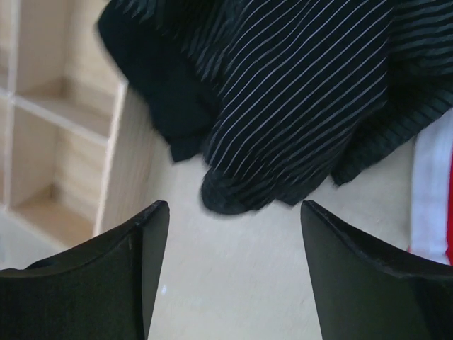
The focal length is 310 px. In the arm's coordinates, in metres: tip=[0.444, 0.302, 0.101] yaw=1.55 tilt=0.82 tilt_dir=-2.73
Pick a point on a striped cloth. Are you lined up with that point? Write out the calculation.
Striped cloth: at (335, 74)
Spot straight below the gripper: (250, 197)
Error right in the picture ≈ 0.043 m
Error up in the picture ≈ 0.061 m
Picture right, in the arm's axes = (cos(yaw), sin(yaw)) = (cos(1.55), sin(1.55)) = (0.021, 1.000)
Picture up, in the arm's axes = (-sin(yaw), cos(yaw)) = (-1.000, 0.021)
Move = error right × picture right + error up × picture up = 0.043 × (0.021, 1.000) + 0.061 × (-1.000, 0.021) = (-0.060, 0.044) m
New position = tip + move = (0.444, 0.302) + (-0.060, 0.044) = (0.384, 0.346) m
Distance to move = √((-0.060)² + 0.044²) = 0.074 m
Lined up (within 0.02 m)? 0.074 ≥ 0.02, so no
